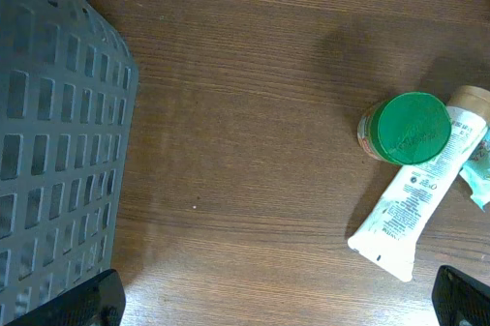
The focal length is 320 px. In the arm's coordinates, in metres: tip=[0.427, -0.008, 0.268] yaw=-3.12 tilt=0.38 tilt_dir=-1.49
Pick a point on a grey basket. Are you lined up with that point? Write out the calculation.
Grey basket: at (54, 71)
Where the gripper would land: (286, 186)
Gap right in the image ≈ -0.151 m
Gap up in the image ≈ 0.092 m
Image right, in the arm's axes = (cos(yaw), sin(yaw)) = (cos(-3.12), sin(-3.12)) = (-1.000, -0.022)
Image up, in the arm's axes = (-sin(yaw), cos(yaw)) = (0.022, -1.000)
Move = gap right * image right + gap up * image up = -0.151 * (-1.000, -0.022) + 0.092 * (0.022, -1.000) = (0.153, -0.089) m
Goal = tip + move = (0.427, -0.008) + (0.153, -0.089) = (0.580, -0.097) m
Length of the move = sqrt(0.153^2 + (-0.089)^2) = 0.177 m
Lined up (within 0.02 m)? 0.177 >= 0.02, so no
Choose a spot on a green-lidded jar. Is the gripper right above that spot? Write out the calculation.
Green-lidded jar: at (406, 125)
Where the gripper would land: (286, 186)
Gap right in the image ≈ 0.105 m
Gap up in the image ≈ 0.065 m
Image right, in the arm's axes = (cos(yaw), sin(yaw)) = (cos(-3.12), sin(-3.12)) = (-1.000, -0.022)
Image up, in the arm's axes = (-sin(yaw), cos(yaw)) = (0.022, -1.000)
Move = gap right * image right + gap up * image up = 0.105 * (-1.000, -0.022) + 0.065 * (0.022, -1.000) = (-0.104, -0.067) m
Goal = tip + move = (0.427, -0.008) + (-0.104, -0.067) = (0.323, -0.075) m
Length of the move = sqrt((-0.104)^2 + (-0.067)^2) = 0.124 m
Lined up (within 0.02 m)? 0.124 >= 0.02, so no
